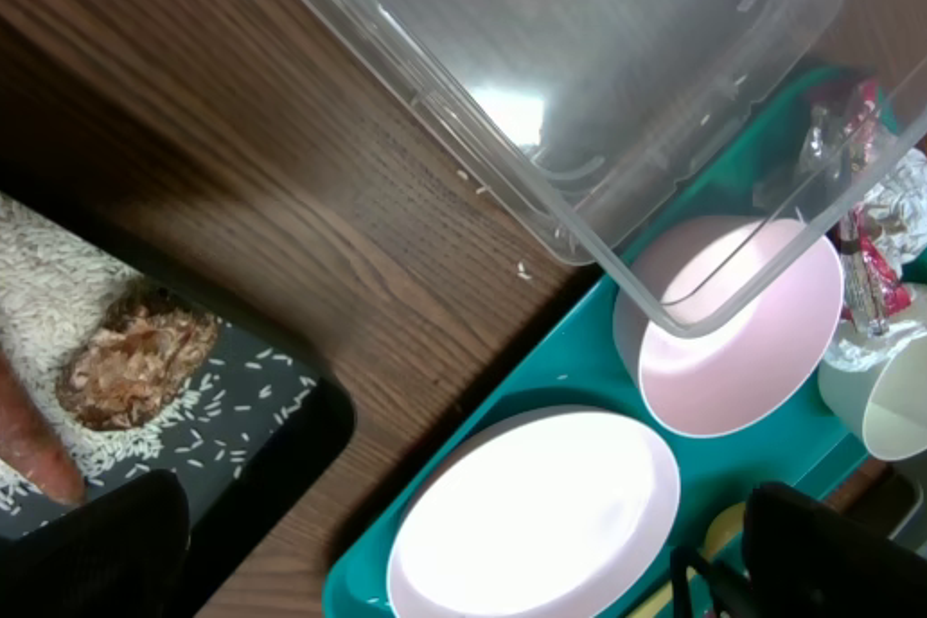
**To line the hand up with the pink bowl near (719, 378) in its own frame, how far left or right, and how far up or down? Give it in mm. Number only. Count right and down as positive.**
[145, 116]

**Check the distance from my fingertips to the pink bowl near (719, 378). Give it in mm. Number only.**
278

